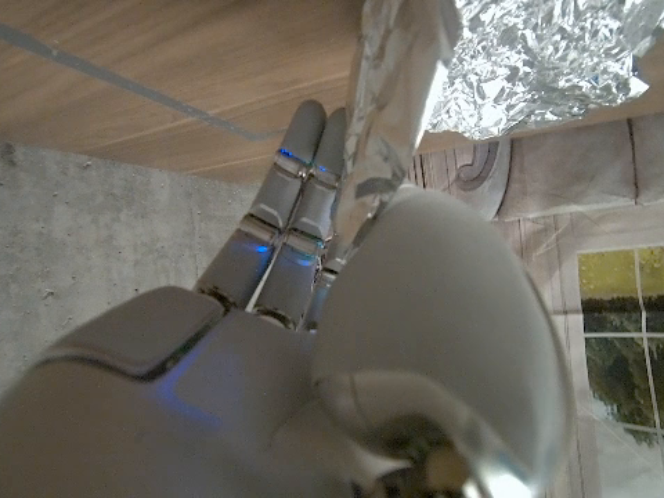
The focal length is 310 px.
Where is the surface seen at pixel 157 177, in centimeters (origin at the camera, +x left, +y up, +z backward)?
(29.0, 10.8, -52.1)

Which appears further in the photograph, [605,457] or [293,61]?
[605,457]

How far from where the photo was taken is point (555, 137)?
0.50 meters

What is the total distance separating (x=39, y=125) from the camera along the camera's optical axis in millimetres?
313

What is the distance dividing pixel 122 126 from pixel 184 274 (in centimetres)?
28.2

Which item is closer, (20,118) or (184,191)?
(20,118)

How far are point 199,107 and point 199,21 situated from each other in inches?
4.88

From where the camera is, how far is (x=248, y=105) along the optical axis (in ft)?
1.02

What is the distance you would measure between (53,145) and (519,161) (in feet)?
2.17

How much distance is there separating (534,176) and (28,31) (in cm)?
61.1

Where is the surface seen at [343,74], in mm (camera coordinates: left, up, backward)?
(-10, 135, -263)

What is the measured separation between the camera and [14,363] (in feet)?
1.11

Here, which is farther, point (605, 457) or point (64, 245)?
point (605, 457)

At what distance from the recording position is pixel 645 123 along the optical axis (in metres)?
0.45

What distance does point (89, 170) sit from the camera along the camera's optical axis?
1.392 ft

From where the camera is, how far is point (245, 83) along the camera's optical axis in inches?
10.48

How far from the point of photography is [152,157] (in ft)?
1.48

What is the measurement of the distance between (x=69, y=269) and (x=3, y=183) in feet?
0.35

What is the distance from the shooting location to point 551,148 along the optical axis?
0.50 m

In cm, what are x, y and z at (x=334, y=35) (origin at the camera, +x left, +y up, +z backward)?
(-0.2, 13.3, -21.3)

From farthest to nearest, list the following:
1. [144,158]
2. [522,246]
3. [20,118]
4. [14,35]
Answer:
[522,246], [144,158], [20,118], [14,35]

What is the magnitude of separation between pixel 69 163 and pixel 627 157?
2.566 ft

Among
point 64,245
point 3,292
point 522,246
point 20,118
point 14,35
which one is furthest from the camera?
point 522,246
